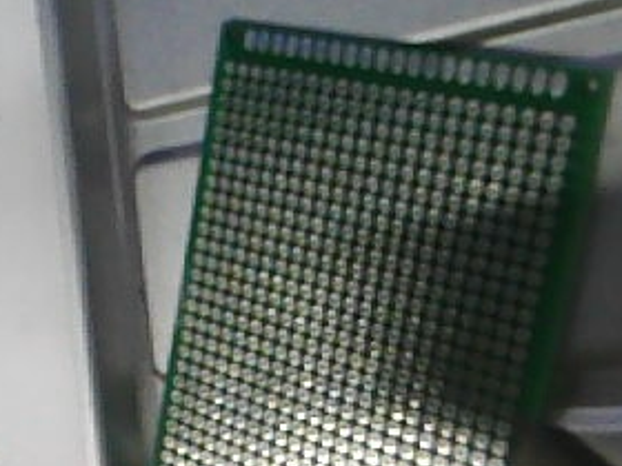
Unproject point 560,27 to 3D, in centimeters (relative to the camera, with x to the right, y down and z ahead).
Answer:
(3.2, -2.6, 14.2)

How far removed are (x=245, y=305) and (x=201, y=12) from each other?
47mm

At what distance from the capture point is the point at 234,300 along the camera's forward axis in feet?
0.551

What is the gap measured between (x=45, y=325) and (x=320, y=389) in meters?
0.061

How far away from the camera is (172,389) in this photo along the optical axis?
0.175m

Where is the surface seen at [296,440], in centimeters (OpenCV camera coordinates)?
(-0.2, 3.1, 16.3)

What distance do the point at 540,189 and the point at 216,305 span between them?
5.4 centimetres

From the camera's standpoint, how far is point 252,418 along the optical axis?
0.167 metres

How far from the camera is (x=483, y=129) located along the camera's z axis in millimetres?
146

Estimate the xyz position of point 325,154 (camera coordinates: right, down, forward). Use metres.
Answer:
(0.002, -0.011, 0.159)

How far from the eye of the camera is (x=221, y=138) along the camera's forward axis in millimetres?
169

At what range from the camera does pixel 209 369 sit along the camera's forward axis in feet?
0.562

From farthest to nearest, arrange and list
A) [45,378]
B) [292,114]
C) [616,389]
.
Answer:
[45,378] > [292,114] > [616,389]

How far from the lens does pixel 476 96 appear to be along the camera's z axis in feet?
0.482

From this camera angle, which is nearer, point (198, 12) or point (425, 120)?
point (425, 120)

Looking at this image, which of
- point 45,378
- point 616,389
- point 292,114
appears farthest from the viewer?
point 45,378

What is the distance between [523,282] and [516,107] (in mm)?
23

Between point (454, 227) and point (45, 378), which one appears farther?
point (45, 378)

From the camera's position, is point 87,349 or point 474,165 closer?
point 474,165

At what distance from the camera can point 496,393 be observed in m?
0.146

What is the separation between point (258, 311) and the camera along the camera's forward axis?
0.545 feet

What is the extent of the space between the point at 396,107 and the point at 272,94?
0.068 ft
